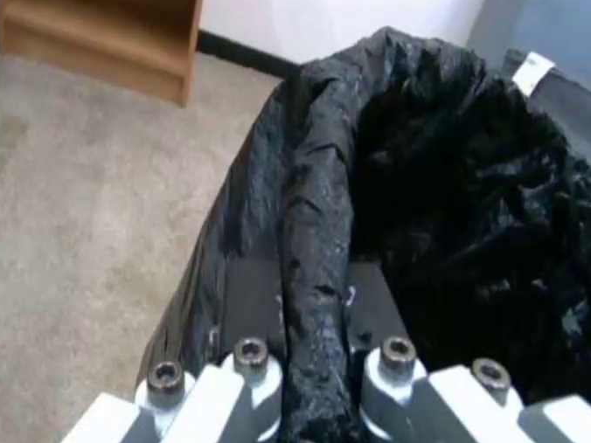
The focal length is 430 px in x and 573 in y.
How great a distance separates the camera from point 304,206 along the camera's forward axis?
4.45 inches

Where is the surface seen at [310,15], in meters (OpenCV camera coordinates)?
(0.041, -0.442, 1.258)

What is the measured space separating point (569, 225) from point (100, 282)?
20.34 inches

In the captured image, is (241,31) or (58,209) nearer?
(58,209)

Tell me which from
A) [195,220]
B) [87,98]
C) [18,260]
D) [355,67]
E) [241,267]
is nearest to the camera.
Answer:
[241,267]

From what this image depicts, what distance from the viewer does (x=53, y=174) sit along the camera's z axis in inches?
25.80

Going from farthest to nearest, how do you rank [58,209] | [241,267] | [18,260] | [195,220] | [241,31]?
[241,31] → [195,220] → [58,209] → [18,260] → [241,267]

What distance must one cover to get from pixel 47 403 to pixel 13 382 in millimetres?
41

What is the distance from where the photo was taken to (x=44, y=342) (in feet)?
1.511

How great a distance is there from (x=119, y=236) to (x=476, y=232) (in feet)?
1.734

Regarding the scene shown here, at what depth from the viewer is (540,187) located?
0.705 feet

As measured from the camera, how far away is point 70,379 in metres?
0.445

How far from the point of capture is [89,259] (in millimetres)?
568

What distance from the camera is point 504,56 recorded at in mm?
1160

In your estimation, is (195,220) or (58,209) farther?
(195,220)

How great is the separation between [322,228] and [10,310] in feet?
1.653

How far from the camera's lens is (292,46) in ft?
4.223

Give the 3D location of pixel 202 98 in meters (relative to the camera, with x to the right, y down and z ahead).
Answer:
(-0.227, -0.224, 1.036)

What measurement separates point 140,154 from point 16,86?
26.3 cm

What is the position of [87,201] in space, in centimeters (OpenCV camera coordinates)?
(-32.5, -2.4, 64.5)

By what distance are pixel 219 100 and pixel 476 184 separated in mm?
916

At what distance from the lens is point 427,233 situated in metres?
0.226

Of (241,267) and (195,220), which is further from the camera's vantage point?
(195,220)
